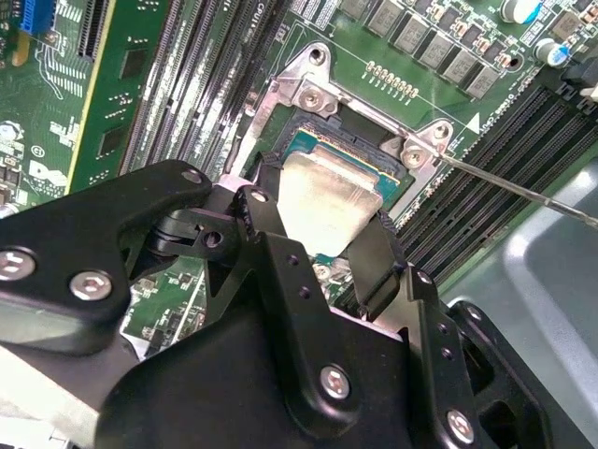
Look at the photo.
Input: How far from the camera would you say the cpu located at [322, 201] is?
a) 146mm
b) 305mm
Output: a) 146mm
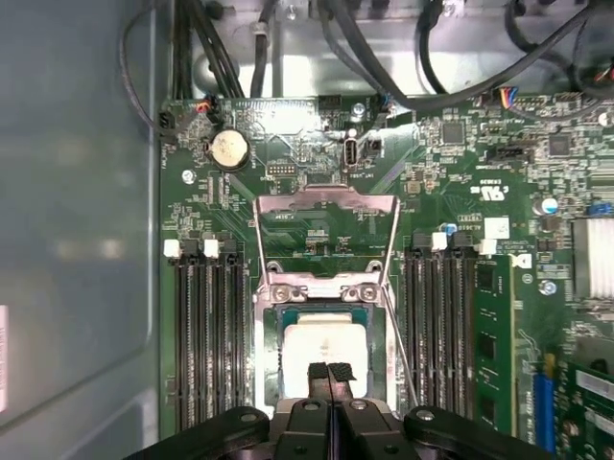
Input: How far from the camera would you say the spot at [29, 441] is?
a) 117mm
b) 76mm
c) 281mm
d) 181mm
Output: a) 117mm
